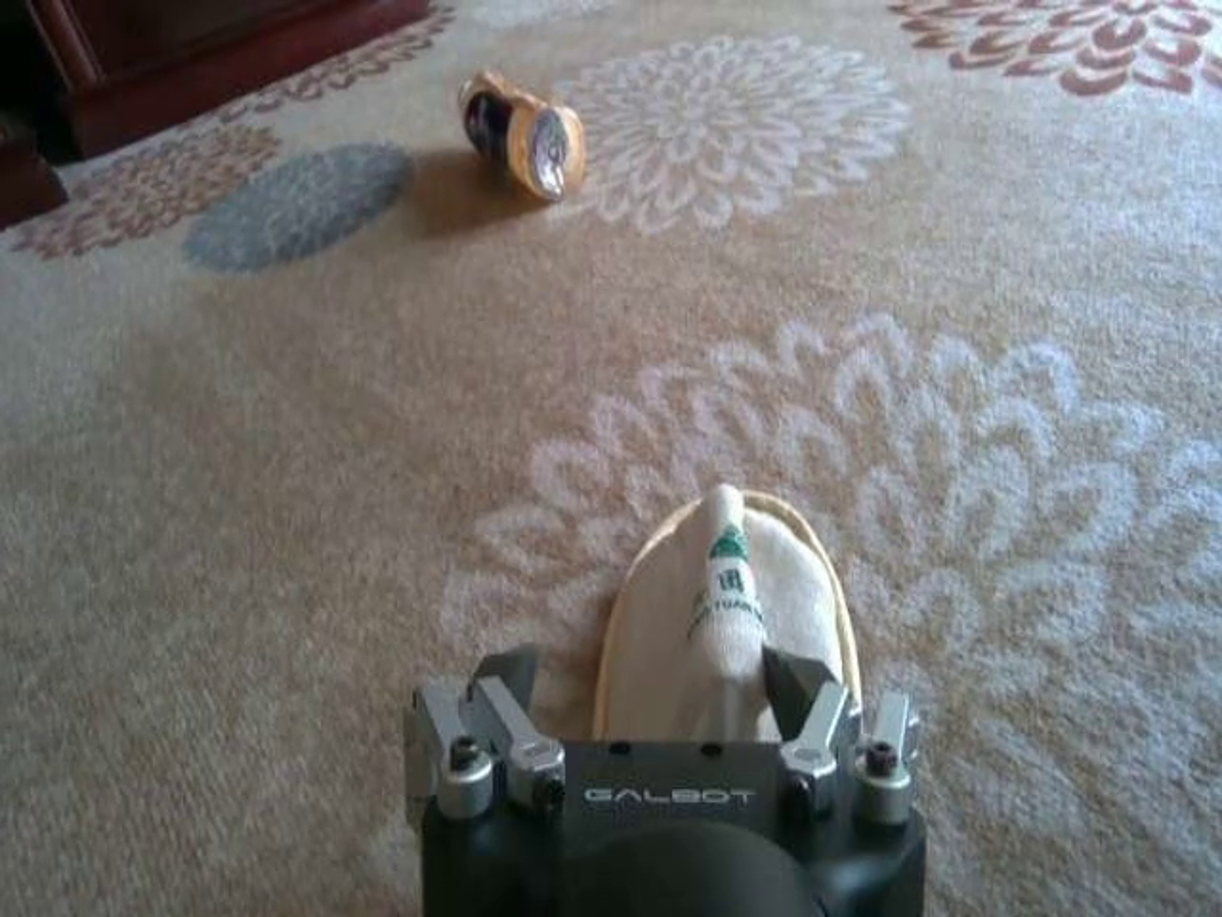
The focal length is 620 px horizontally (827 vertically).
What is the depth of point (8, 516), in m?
0.404
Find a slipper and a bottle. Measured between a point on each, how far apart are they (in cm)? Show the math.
Slipper: pixel (732, 581), depth ≈ 22.6 cm
Bottle: pixel (527, 134), depth ≈ 56.0 cm
Offset across the image ≈ 28.3 cm
Depth offset = 56.0 - 22.6 = 33.4 cm
Total distance = √(offset across the image² + depth offset²) = √(28.3² + 33.4²) = 43.8 cm
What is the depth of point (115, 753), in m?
0.285
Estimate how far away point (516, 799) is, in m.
0.122
